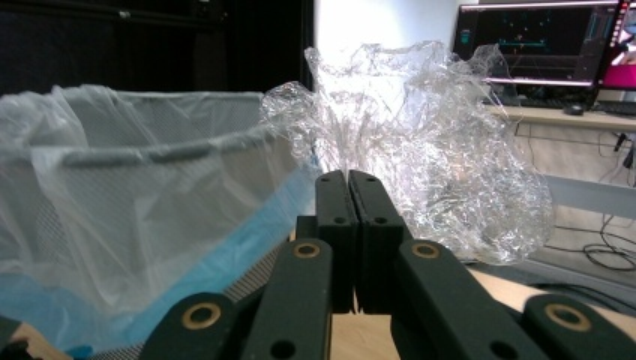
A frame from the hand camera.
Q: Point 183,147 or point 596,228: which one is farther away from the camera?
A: point 596,228
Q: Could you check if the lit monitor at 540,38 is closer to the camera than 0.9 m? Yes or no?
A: no
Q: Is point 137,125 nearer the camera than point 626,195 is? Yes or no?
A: yes
